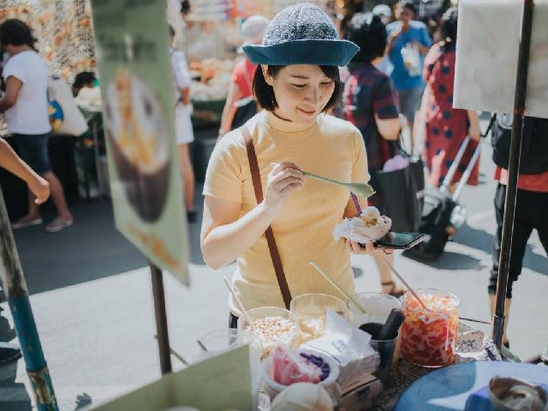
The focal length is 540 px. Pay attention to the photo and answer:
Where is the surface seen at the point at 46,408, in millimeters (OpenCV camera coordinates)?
(-464, 415, 1101)

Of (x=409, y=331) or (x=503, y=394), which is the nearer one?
(x=503, y=394)

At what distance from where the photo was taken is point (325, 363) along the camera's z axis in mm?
1135

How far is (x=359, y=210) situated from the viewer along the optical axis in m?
1.83

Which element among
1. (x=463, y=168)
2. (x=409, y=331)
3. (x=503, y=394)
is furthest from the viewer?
(x=463, y=168)

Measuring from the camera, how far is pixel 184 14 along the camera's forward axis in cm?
678

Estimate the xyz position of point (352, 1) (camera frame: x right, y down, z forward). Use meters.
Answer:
(1.64, -4.28, 11.20)

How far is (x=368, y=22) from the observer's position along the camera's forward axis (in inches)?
133

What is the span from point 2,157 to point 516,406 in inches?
98.9

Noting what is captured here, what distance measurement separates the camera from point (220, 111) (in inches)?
292

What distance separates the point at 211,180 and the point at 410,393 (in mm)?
811

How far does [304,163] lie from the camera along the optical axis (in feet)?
5.44

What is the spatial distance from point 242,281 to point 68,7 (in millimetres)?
5641

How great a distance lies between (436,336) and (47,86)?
4.81 m

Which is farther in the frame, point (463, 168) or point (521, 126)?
point (463, 168)

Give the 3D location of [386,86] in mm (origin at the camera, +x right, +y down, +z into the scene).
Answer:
(703, -741, 3337)

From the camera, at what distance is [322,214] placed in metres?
1.67

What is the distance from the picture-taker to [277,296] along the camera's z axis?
1637 millimetres

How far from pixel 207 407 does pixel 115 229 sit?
4521mm

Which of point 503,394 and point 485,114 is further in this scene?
point 485,114

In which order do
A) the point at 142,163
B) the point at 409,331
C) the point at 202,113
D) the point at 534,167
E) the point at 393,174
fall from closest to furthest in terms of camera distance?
the point at 142,163, the point at 409,331, the point at 534,167, the point at 393,174, the point at 202,113

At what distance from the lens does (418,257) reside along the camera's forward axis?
14.6 feet

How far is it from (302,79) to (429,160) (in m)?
3.77
